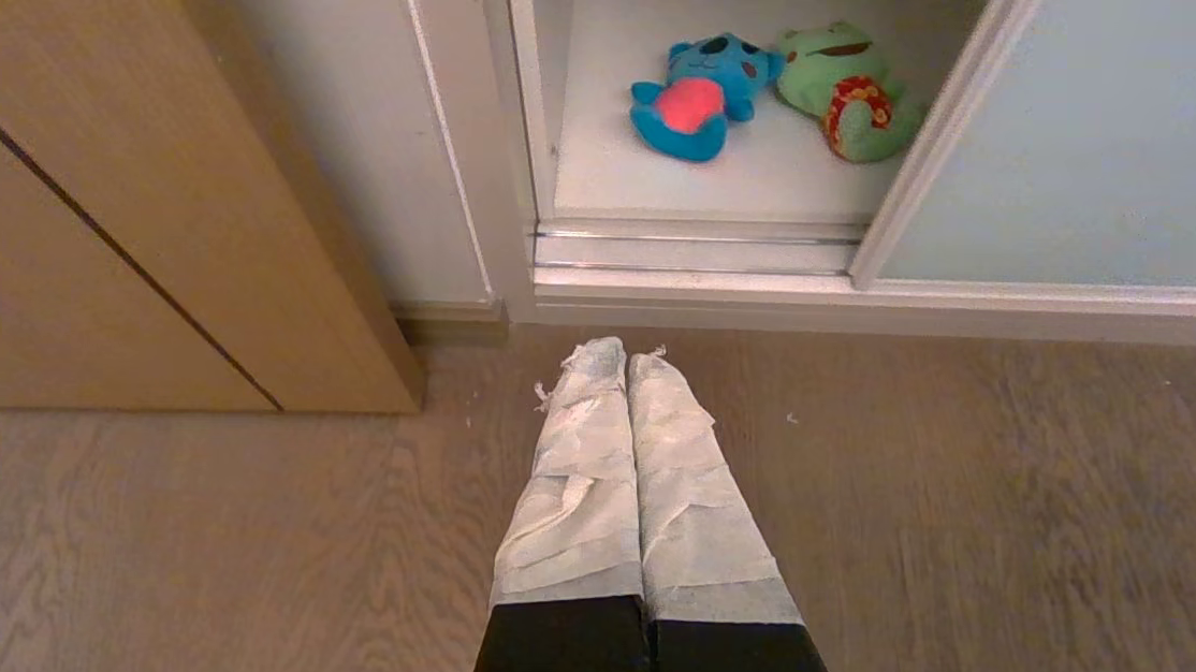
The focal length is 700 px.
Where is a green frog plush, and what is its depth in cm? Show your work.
Position in the image: (835, 84)
Endpoints: (816, 116), (880, 54)
Span in pixels = √((880 - 816)² + (116 - 54)²) = 89 px
Actual span ≈ 10.1 cm
Depth = focal length × actual span / span in pixels = 700 × 10.1 / 89 = 79.4 cm
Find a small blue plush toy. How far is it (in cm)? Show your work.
Position in the image: (720, 68)
Endpoints: (650, 145), (747, 43)
Span in pixels = √((747 - 650)² + (145 - 43)²) = 141 px
Actual span ≈ 16.2 cm
Depth = focal length × actual span / span in pixels = 700 × 16.2 / 141 = 80.4 cm
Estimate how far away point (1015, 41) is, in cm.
50.1
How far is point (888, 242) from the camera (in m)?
0.706
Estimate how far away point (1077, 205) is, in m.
0.647
